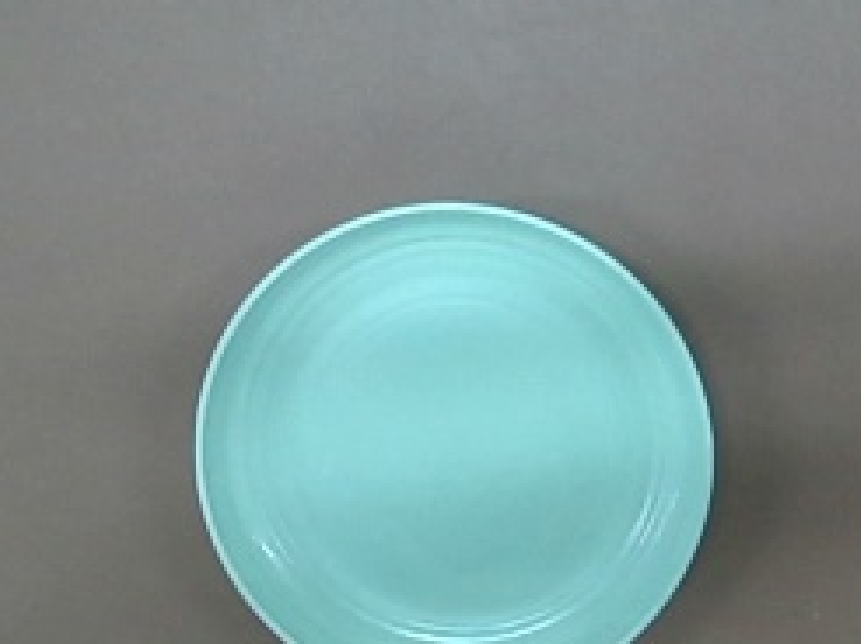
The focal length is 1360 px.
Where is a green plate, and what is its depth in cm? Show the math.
Pixel: (453, 407)
Edges: (197, 453), (712, 453)
Apparent span = 712 - 197 = 515 px
Real span ≈ 19.8 cm
Depth = focal length * real span / apparent span = 1360 * 19.8 / 515 = 52.3 cm
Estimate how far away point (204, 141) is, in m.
0.53
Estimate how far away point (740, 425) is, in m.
0.54
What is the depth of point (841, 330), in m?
0.53
